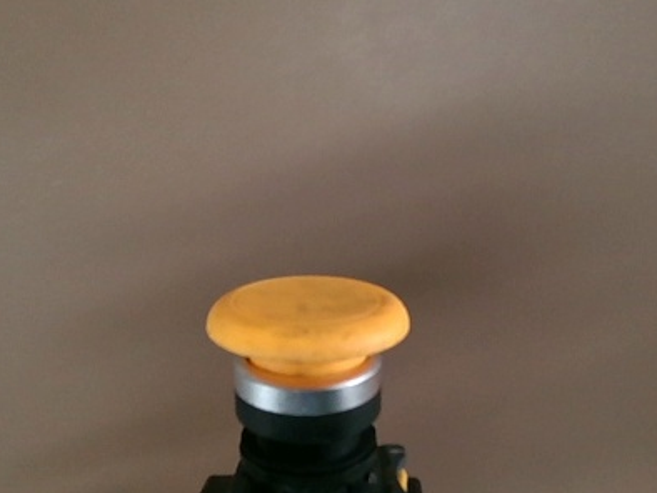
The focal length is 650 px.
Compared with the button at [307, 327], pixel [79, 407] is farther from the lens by 41 centimeters.
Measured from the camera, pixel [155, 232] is 49 centimeters away.
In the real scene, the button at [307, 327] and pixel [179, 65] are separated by 38 centimeters, point to point.
